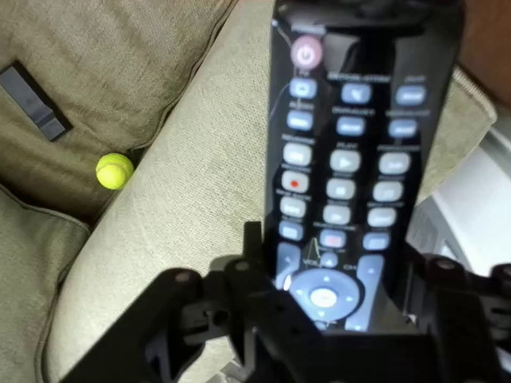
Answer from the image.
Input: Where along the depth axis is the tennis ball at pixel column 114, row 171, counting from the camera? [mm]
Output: 686
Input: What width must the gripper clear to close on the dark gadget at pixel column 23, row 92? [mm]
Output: 48
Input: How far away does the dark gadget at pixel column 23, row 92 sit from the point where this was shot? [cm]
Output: 63.9
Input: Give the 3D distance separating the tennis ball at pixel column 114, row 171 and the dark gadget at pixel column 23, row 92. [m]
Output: 0.189
